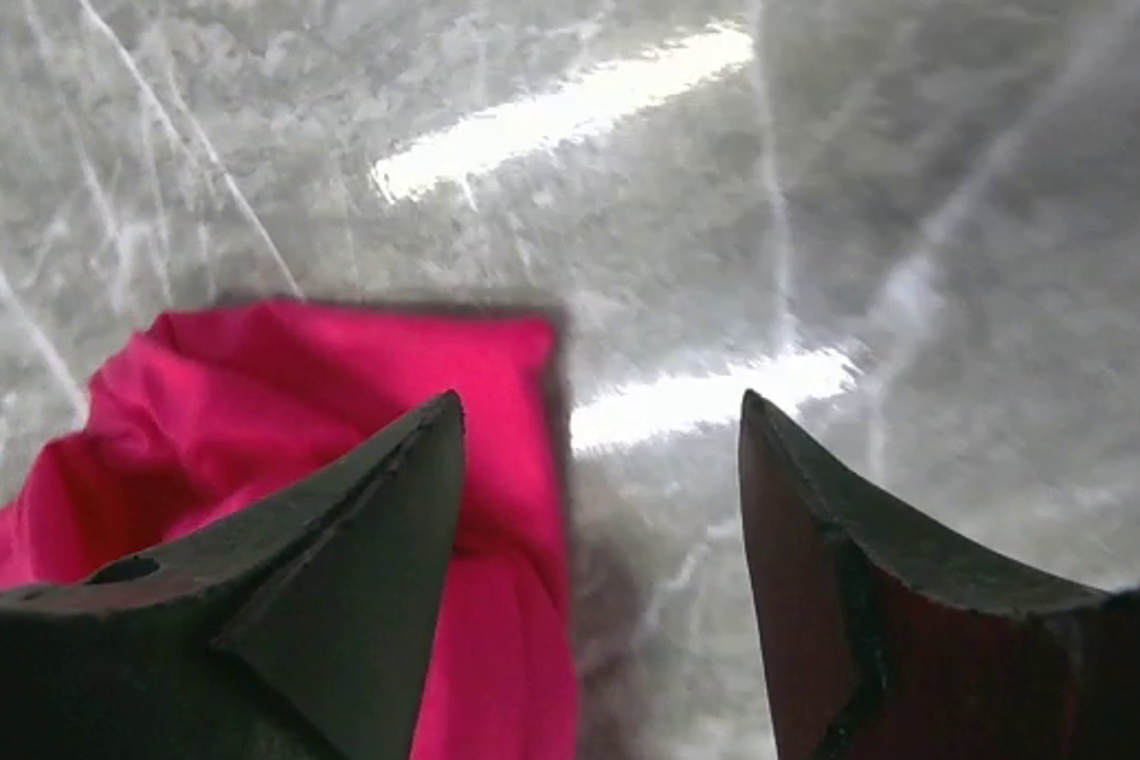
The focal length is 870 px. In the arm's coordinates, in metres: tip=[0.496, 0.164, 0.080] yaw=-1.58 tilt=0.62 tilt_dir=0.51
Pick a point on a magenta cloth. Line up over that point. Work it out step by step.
Magenta cloth: at (222, 403)
Spot straight below the gripper: (696, 306)
Error right in the picture ≈ -0.111 m
Error up in the picture ≈ -0.026 m
Picture right, in the arm's axes = (cos(yaw), sin(yaw)) = (cos(-1.58), sin(-1.58)) = (-0.009, -1.000)
Picture up, in the arm's axes = (-sin(yaw), cos(yaw)) = (1.000, -0.009)
Move = error right × picture right + error up × picture up = -0.111 × (-0.009, -1.000) + (-0.026) × (1.000, -0.009) = (-0.025, 0.111) m
Target = tip + move = (0.496, 0.164) + (-0.025, 0.111) = (0.471, 0.275) m
Length of the move = √((-0.025)² + 0.111²) = 0.114 m
Lined up already (within 0.02 m)? 0.114 ≥ 0.02, so no
